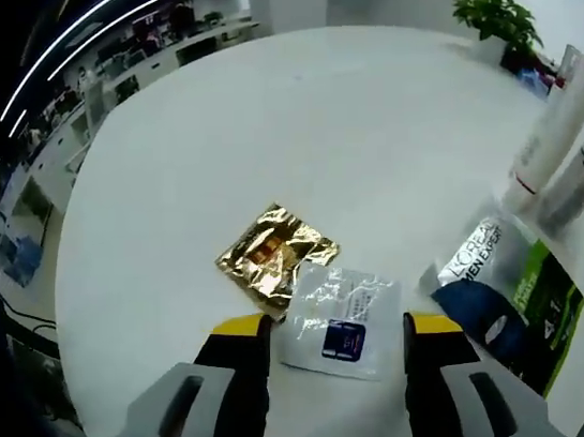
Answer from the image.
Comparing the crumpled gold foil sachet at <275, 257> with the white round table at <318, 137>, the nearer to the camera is the crumpled gold foil sachet.
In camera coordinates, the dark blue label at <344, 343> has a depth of 110 mm.
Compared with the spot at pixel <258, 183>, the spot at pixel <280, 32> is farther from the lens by 1609 mm.
